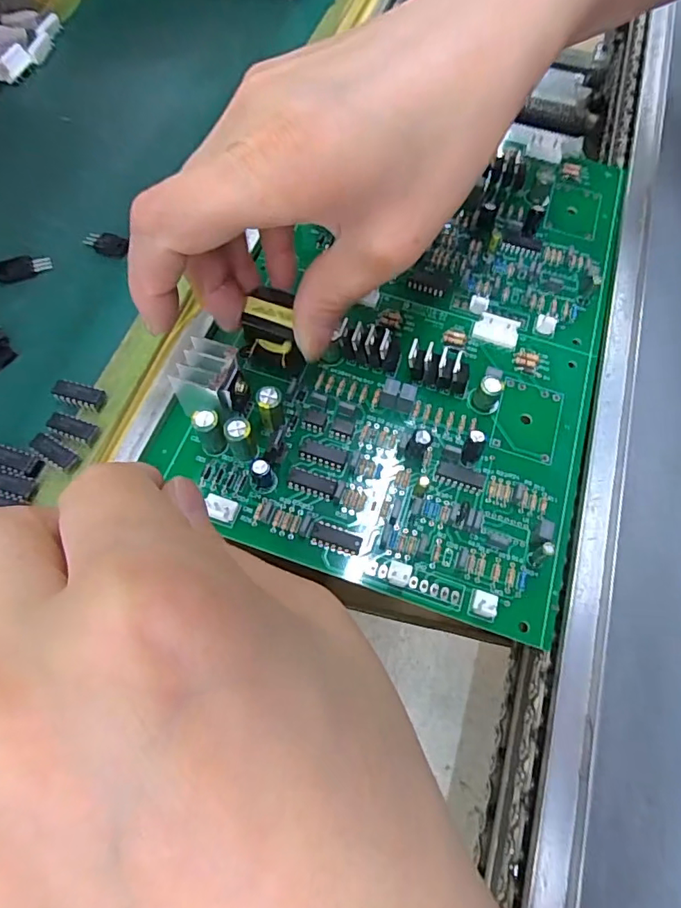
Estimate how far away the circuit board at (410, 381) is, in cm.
22.7
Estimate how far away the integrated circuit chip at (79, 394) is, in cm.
19.2
